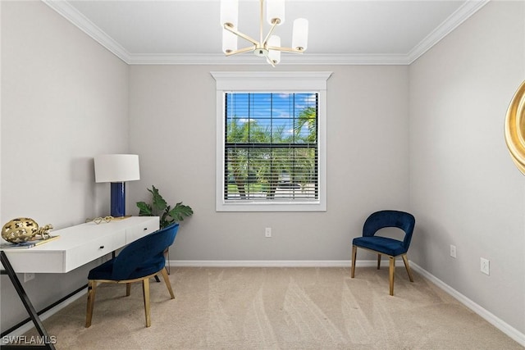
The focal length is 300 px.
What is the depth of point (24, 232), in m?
2.006
